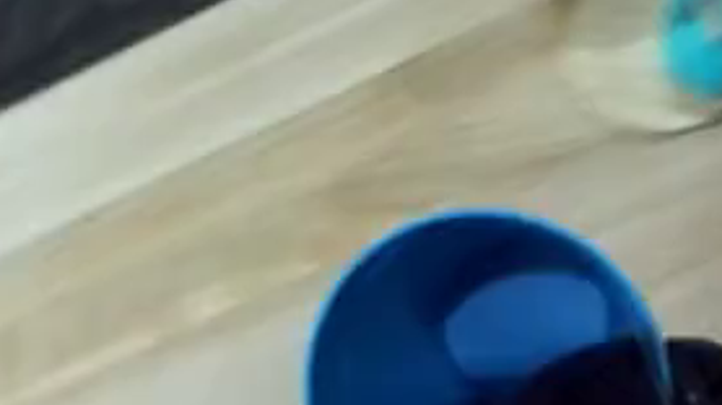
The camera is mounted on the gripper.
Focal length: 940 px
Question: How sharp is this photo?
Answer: Blurry and soft throughout

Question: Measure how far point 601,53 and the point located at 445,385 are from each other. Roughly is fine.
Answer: Roughly 33 centimetres.

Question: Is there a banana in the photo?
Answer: No, there is no banana in view.

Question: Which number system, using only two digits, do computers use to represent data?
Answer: Binary

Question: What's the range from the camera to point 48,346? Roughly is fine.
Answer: Point 48,346 sits about 55 centimetres away.

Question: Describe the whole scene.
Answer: A round, open blue container sits at the bottom of the view, partly covered by something black. Behind it is a pale, wood-look surface with a lighter band running diagonally and a dark area in the upper left corner. A pale, rounded object with a bright turquoise patch is partly visible at the upper right.

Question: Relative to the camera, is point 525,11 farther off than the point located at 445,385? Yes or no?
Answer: Yes.

